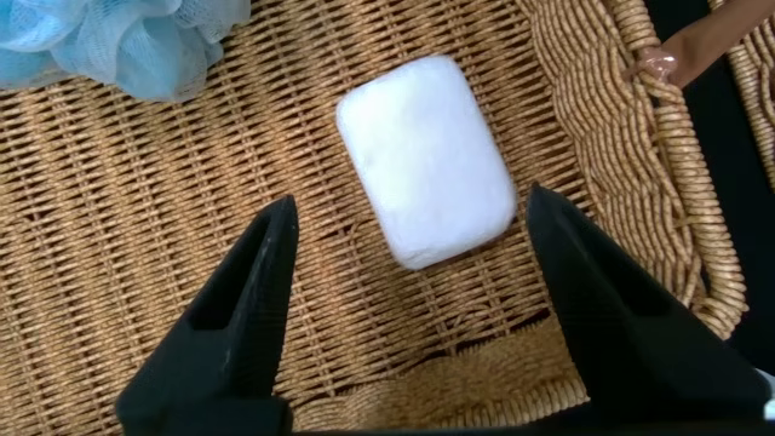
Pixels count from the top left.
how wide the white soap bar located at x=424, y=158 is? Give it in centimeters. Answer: My estimate is 5.6cm.
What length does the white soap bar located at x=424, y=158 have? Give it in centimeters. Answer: Best guess, 8.0cm.
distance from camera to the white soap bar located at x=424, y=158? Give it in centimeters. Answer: It's roughly 15.8cm from the lens.
